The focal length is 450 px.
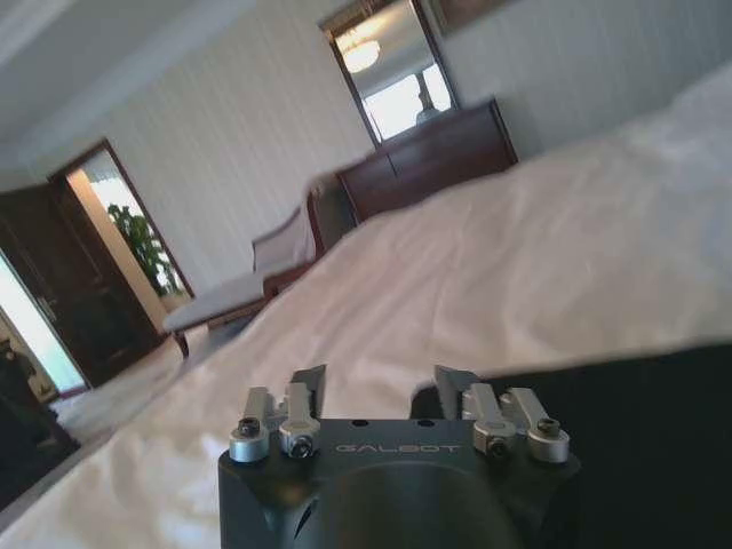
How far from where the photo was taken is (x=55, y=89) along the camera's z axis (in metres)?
3.71

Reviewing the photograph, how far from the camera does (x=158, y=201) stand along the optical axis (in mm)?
4229

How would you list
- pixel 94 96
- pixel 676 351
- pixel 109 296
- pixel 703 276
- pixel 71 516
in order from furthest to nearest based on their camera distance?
pixel 109 296, pixel 94 96, pixel 71 516, pixel 703 276, pixel 676 351

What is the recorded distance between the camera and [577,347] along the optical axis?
14.66 inches

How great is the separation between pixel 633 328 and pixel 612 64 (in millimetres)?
3238

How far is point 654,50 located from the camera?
110.89 inches

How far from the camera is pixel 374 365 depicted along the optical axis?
512 millimetres

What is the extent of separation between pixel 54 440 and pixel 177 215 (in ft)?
7.00

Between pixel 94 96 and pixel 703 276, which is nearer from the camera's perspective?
pixel 703 276

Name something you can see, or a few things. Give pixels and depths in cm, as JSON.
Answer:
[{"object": "shirt", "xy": [639, 436], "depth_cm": 26.6}]

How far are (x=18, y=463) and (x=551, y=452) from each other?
3.52m

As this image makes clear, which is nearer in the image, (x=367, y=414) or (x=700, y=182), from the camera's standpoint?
(x=367, y=414)

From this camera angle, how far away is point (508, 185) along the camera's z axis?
3.822 feet

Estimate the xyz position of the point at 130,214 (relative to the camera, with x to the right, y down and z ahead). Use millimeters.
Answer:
(-2383, -666, 4598)

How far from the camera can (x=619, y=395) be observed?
0.996ft

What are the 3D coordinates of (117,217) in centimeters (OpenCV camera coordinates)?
(-257.2, -64.3, 468.0)

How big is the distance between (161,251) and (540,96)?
3.87 meters

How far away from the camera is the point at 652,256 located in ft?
1.52
